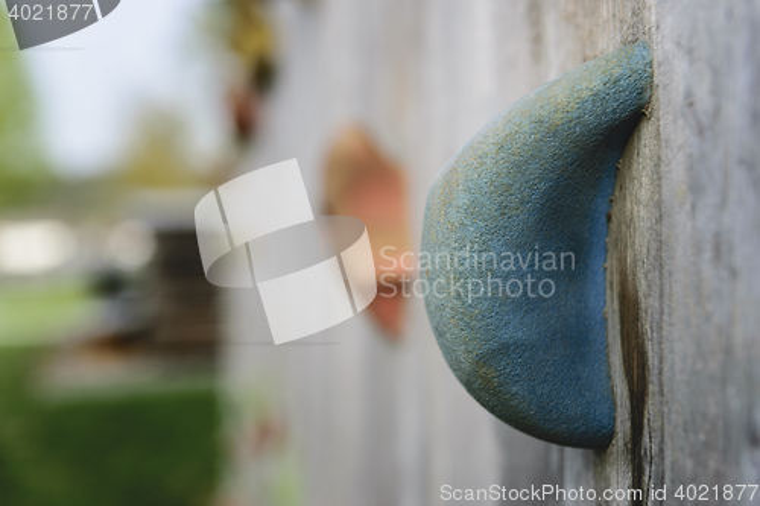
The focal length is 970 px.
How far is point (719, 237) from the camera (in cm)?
26.7
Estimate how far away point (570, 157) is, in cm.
28.8
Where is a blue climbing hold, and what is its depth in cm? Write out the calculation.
Pixel: (535, 249)
Opposite edges: (511, 423), (563, 76)
Size in pixels = √((563 - 511)² + (423 - 76)²) = 351 px
Actual size ≈ 10.5 cm
Depth = focal length · actual size / size in pixels = 970 · 10.5 / 351 = 29.0 cm
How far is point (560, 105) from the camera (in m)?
0.285
